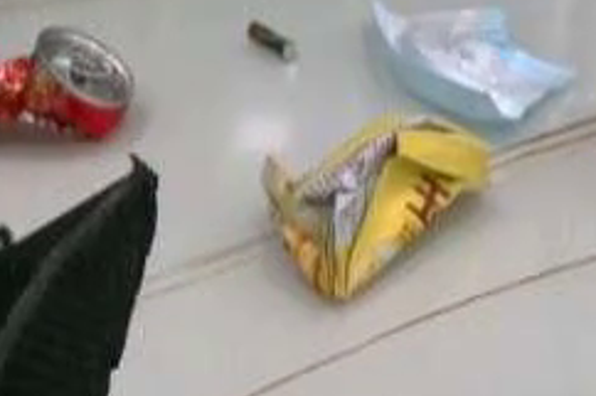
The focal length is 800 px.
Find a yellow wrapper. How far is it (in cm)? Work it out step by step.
Position in the image: (373, 198)
Edges: (282, 237), (492, 167)
Apparent span = sqrt((492 - 282)^2 + (237 - 167)^2) = 221 px
Actual span: about 9.6 cm
Depth = focal length * actual span / apparent span = 800 * 9.6 / 221 = 34.8 cm
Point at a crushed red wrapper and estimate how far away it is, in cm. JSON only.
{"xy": [16, 75], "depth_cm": 44.7}
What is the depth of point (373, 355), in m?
0.30
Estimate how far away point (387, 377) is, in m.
0.29
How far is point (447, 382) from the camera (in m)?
0.29
